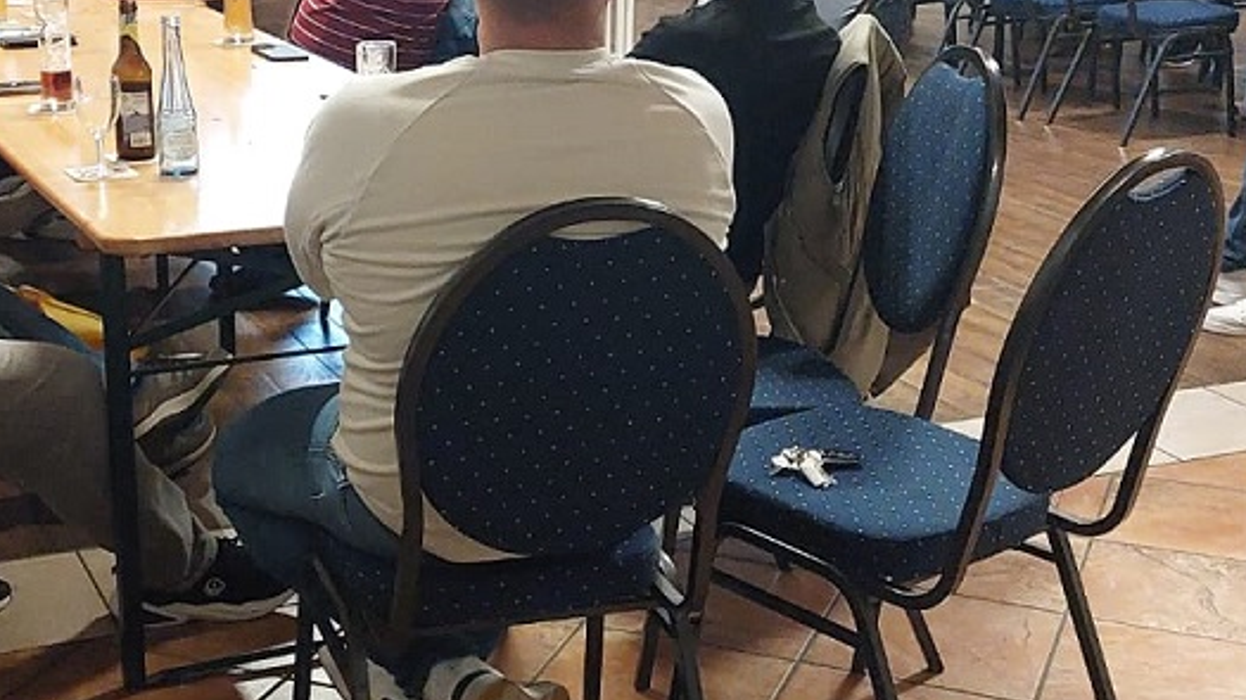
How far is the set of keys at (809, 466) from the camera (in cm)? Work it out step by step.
Edges: (769, 459), (860, 469)
Actual size ≈ 11.1 cm
Size in the image = sqrt((860 - 769)^2 + (469 - 459)^2) = 92 px
Focal length ≈ 1810 px
Distance = focal length * actual size / size in the image = 1810 * 11.1 / 92 = 218.4 cm
